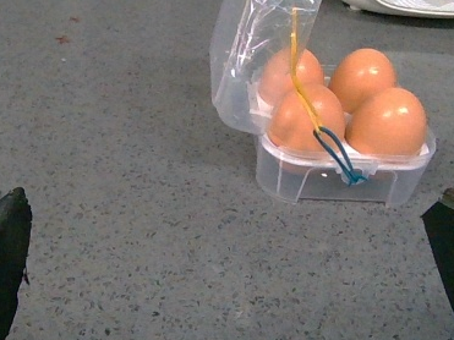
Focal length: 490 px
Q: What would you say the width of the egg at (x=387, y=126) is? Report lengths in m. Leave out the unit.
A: 0.040
